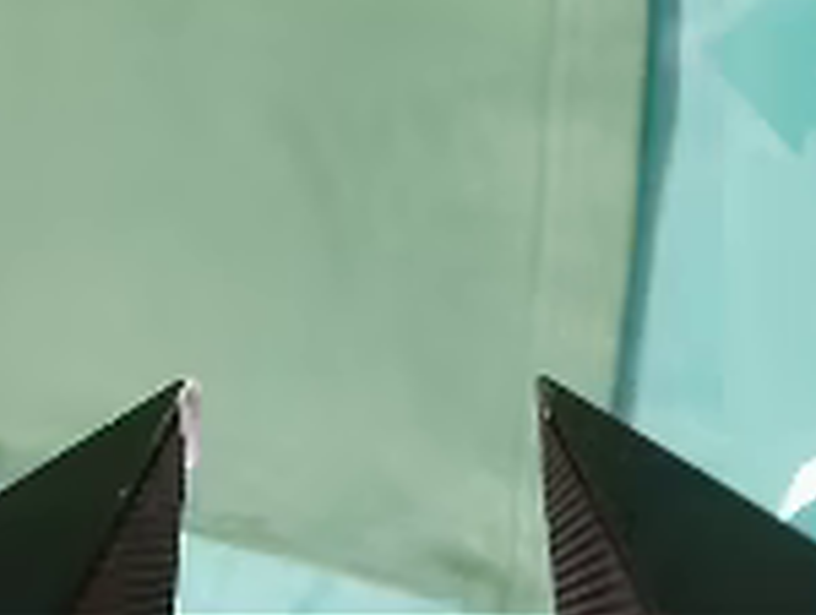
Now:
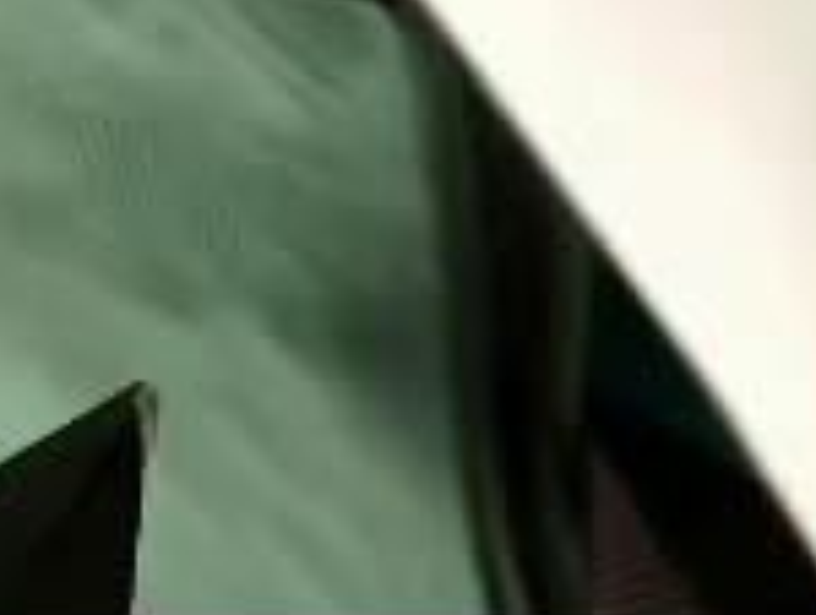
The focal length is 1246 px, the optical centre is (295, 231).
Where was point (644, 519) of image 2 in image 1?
on the gripper
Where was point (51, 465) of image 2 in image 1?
on the gripper
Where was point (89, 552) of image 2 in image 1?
on the gripper
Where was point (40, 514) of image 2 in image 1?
on the gripper
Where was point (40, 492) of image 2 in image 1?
on the gripper
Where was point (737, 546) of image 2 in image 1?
on the gripper
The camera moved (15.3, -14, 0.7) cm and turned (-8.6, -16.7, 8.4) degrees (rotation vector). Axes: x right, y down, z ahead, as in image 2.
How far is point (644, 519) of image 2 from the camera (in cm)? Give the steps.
In image 1: it moves with the camera, so can't triangulate
Depth by eye ≈ 13.7 cm
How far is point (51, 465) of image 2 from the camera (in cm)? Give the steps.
In image 1: it moves with the camera, so can't triangulate
Depth by eye ≈ 13.8 cm
